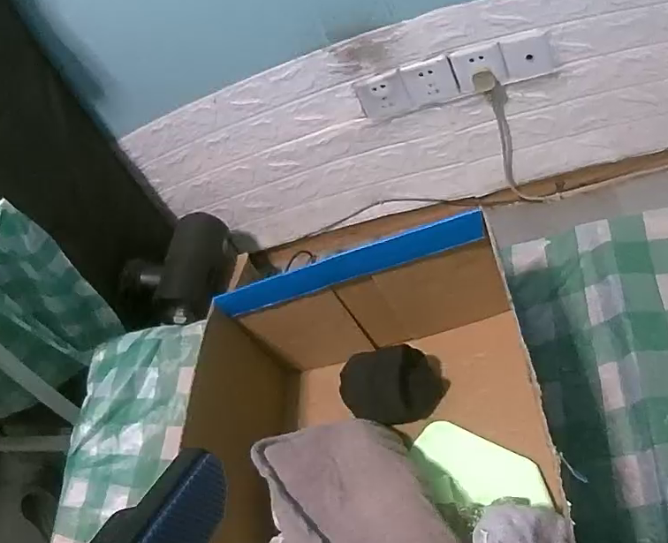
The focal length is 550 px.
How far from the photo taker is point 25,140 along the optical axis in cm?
80.0

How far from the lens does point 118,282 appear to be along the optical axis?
38.70 inches

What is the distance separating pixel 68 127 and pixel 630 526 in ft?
3.337

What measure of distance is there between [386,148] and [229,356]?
0.652 m

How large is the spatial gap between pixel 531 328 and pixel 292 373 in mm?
211

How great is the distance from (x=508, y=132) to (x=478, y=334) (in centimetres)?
60.8

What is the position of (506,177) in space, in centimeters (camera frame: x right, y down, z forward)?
(32.1, -18.1, 97.5)

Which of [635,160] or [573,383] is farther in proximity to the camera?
[635,160]

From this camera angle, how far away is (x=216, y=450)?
0.360m

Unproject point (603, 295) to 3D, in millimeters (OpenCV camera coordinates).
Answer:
(194, 16, 357)

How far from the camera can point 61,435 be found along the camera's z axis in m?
0.777

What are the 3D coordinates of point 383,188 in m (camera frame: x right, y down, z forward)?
(0.092, -0.161, 1.039)

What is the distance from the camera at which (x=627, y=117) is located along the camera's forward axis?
832mm

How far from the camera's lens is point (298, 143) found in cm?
98.9

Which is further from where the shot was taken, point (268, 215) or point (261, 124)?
point (268, 215)

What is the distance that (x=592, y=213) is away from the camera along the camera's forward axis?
89.7 cm

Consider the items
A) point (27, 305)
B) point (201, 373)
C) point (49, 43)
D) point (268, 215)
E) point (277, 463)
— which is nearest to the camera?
point (277, 463)

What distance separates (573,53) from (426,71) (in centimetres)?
24.5

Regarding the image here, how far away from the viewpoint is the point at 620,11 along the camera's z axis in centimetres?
69.5

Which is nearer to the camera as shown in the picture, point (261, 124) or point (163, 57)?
point (163, 57)

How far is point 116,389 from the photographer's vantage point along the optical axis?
0.551 metres

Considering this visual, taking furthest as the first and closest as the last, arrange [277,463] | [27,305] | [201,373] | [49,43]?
[49,43] > [27,305] > [201,373] > [277,463]

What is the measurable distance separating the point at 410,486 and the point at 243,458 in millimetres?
140
